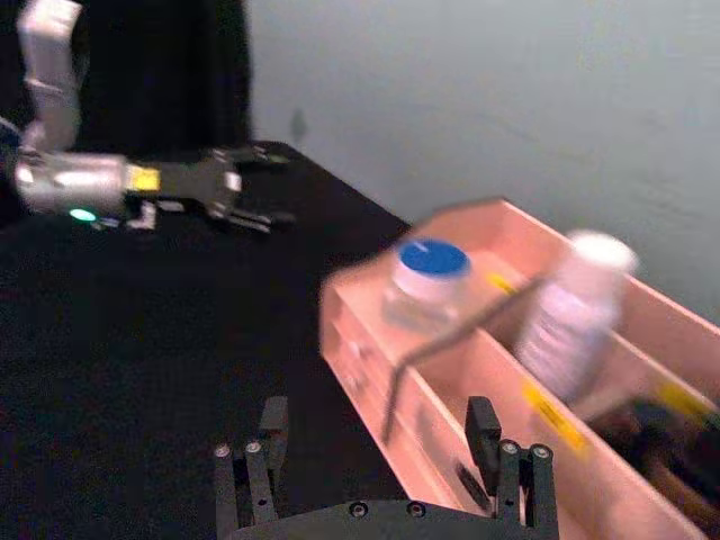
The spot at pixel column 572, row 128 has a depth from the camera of 16.4 in.
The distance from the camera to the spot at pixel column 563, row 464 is 10.3 in.
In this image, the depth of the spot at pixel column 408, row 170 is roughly 24.8 in.
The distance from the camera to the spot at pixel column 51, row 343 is 16.5 in.
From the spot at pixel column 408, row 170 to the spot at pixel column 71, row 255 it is 17.8 in.
